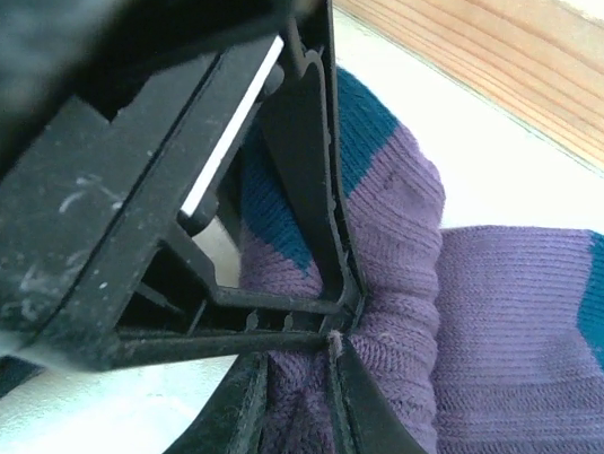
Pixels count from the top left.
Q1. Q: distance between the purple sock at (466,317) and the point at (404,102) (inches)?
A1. 3.7 in.

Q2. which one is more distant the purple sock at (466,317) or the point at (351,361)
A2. The purple sock at (466,317).

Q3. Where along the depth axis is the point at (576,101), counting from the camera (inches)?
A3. 6.1 in.

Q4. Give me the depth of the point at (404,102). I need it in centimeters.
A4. 18.0 cm.

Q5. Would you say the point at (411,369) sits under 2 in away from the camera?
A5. Nope.

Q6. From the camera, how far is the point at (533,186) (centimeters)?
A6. 16.3 cm.

